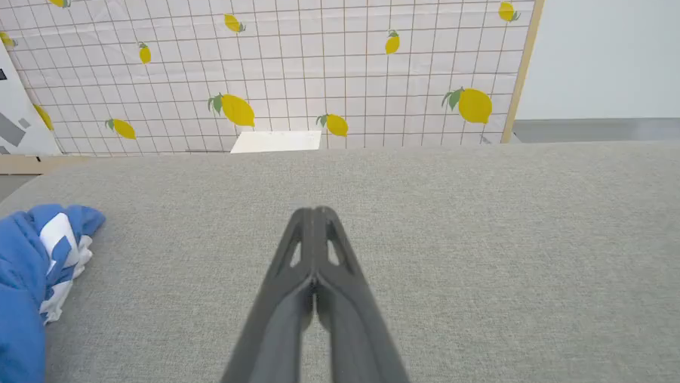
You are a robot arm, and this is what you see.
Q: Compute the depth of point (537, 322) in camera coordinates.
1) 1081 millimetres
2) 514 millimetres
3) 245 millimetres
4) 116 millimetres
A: 3
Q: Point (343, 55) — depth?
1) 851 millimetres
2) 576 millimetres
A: 1
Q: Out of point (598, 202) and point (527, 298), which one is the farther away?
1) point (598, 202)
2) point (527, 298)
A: 1
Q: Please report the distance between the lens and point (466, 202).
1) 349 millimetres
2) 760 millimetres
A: 1
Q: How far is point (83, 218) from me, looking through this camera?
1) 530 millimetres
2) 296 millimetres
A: 2
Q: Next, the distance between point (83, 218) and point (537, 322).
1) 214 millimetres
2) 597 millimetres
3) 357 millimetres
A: 3
